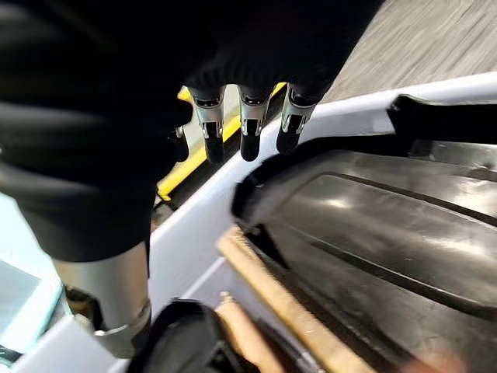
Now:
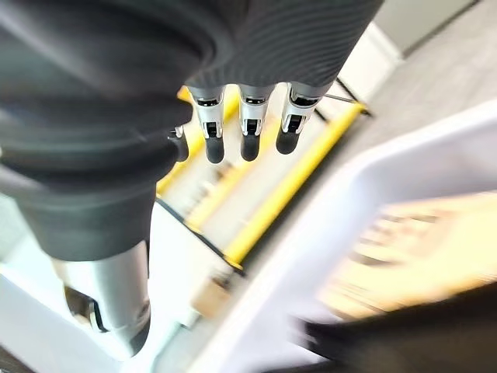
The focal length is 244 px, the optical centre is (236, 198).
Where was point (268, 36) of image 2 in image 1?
on the gripper
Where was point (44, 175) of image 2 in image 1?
on the gripper
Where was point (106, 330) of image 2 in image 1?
on the gripper
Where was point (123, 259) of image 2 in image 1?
on the gripper
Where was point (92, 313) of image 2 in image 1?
on the gripper
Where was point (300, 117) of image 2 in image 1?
on the gripper
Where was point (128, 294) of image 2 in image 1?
on the gripper
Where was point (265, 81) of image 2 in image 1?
on the gripper
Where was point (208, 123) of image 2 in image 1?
on the gripper
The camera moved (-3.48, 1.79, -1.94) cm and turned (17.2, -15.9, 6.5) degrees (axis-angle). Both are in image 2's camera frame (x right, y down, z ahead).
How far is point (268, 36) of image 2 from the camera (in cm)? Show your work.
Same point in image 1: it moves with the camera, so can't triangulate
Depth ~ 6.5 cm
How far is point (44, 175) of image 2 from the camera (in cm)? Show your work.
Same point in image 1: it moves with the camera, so can't triangulate
Depth ~ 4.8 cm
